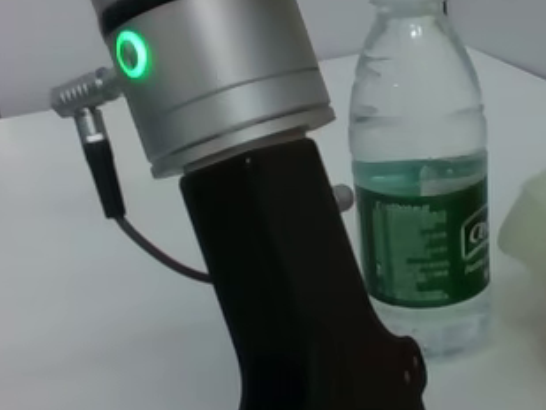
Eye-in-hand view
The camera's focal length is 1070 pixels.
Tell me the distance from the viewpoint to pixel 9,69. 88.4 cm
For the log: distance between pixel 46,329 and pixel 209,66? 29.5 cm
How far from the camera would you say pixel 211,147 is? 28.5 cm
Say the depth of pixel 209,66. 28.2 cm
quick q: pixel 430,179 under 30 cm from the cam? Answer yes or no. No
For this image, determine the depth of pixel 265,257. 28.7 cm
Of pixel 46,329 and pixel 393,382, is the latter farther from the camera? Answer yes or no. No
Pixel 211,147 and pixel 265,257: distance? 3.3 cm
